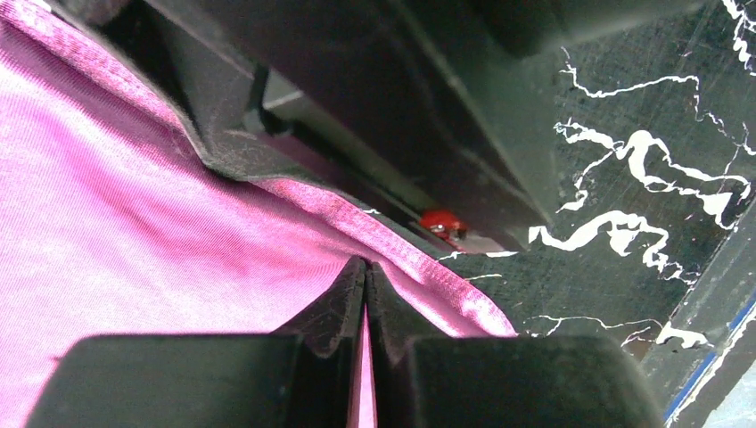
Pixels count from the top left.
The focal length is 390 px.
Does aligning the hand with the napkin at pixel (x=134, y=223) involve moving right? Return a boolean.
False
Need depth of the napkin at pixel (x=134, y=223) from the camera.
13.0 cm
